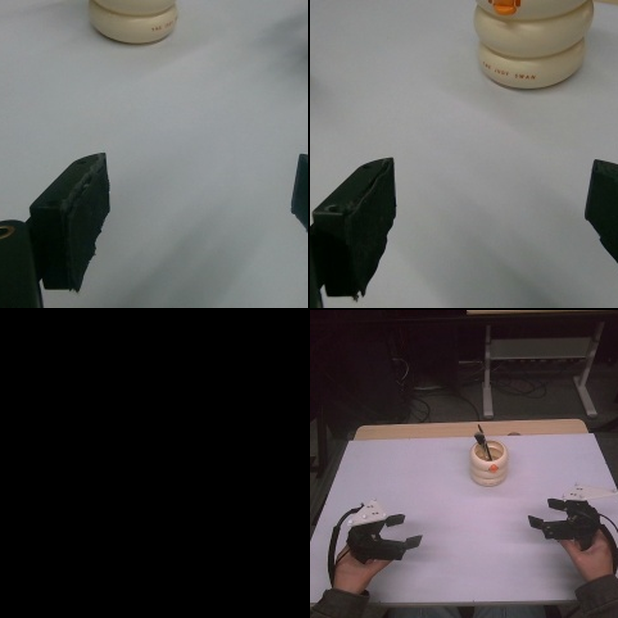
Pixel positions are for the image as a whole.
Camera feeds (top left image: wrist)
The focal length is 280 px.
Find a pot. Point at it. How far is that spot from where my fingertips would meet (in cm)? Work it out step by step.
Where the fingertips would meet: at (200, 172), depth ≈ 11.4 cm
Pot: at (134, 19), depth ≈ 28.9 cm
Forward = object depth − fingertip depth = 28.9 − 11.4 = 17.5 cm
Right of the fingertips ≈ -5.4 cm
Down from the fingertips ≈ -14.7 cm
Total distance = √(forward² + right² + down²) = √(17.5² + (-5.4)² + (-14.7)²) = 23.5 cm
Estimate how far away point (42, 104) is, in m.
0.24
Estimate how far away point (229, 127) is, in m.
0.26
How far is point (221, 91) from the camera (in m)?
0.28
